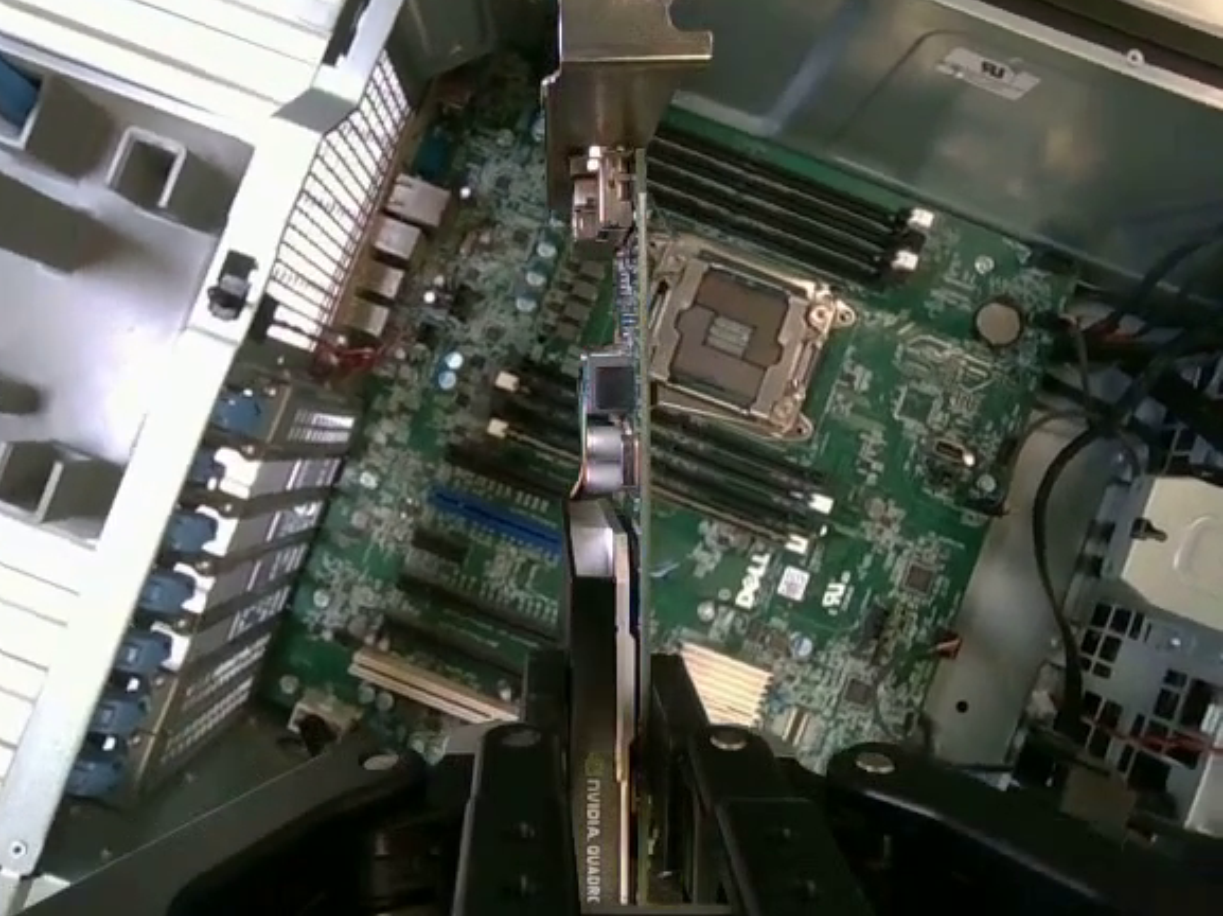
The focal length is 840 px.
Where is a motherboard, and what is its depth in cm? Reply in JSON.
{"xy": [848, 338], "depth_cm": 38.1}
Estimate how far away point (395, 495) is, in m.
0.38
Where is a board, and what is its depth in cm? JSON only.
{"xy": [838, 624], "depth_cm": 37.9}
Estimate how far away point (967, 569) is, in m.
0.38
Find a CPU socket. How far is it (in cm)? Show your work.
Pixel: (740, 327)
Opposite edges: (710, 417), (765, 263)
Span in pixels = √((765 - 710)² + (417 - 263)²) = 164 px
Real span ≈ 7.5 cm
Depth = focal length · real span / span in pixels = 840 · 7.5 / 164 = 38.4 cm
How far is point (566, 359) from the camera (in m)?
0.38
